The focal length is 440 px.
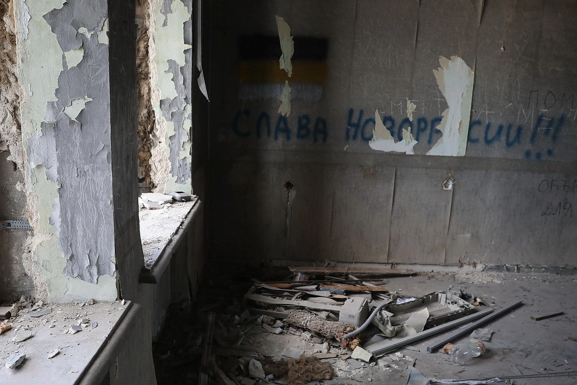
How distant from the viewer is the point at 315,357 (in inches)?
126

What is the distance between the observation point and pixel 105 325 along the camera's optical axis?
1495mm

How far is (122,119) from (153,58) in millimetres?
1959

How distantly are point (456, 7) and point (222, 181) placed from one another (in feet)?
9.87

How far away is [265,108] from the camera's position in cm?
457

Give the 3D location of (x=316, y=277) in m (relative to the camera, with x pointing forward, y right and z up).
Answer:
(4.63, 0.29, -0.90)

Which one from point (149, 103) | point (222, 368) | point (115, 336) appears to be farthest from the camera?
point (149, 103)

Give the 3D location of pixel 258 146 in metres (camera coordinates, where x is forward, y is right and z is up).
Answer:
(4.64, -0.32, 0.49)

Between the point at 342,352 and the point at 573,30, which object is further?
the point at 573,30

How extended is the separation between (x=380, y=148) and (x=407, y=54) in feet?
3.29

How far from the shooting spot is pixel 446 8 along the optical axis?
4457mm

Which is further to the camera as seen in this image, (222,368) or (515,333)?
(515,333)

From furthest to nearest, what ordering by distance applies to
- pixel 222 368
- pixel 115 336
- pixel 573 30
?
pixel 573 30
pixel 222 368
pixel 115 336

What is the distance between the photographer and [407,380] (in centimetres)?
304

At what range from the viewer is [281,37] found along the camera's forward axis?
4414 millimetres

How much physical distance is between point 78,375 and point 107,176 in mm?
654

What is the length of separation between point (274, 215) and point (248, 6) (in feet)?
7.09

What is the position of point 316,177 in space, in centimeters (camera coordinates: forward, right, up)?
(473, 30, 16)

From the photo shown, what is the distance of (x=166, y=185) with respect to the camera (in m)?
3.57

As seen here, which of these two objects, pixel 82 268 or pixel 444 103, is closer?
pixel 82 268

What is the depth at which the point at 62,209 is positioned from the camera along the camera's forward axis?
155 cm

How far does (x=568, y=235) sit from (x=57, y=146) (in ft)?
17.7

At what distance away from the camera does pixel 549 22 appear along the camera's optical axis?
14.9 feet
